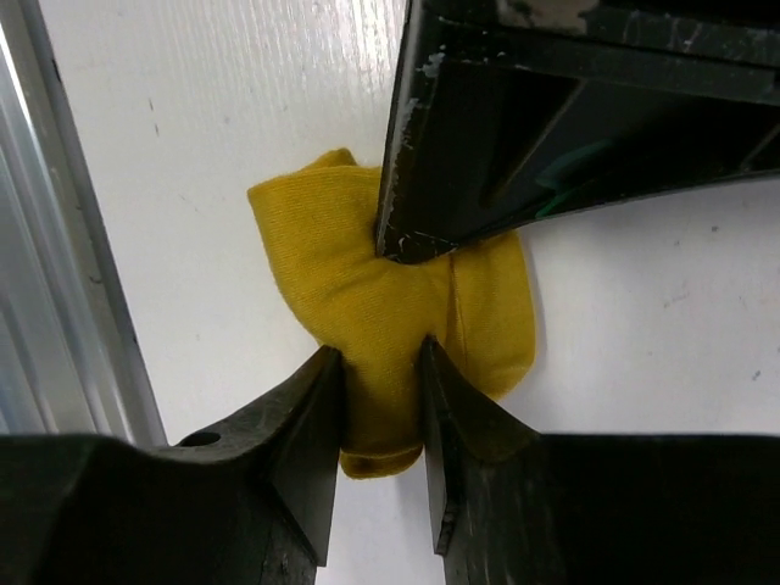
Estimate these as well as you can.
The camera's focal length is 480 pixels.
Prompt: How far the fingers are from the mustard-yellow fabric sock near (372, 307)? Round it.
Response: 1 inch

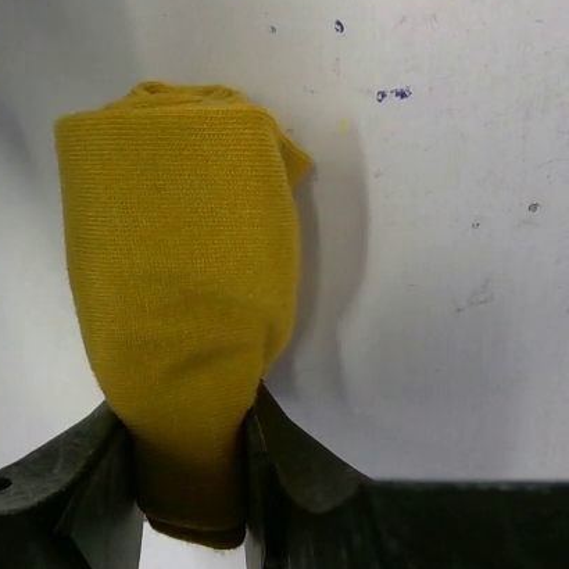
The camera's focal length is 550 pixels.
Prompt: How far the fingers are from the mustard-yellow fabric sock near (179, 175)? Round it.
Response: 3 inches

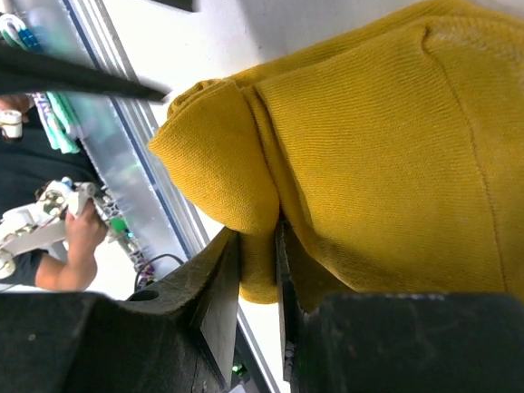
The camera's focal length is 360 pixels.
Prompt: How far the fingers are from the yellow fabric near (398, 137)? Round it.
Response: 3 inches

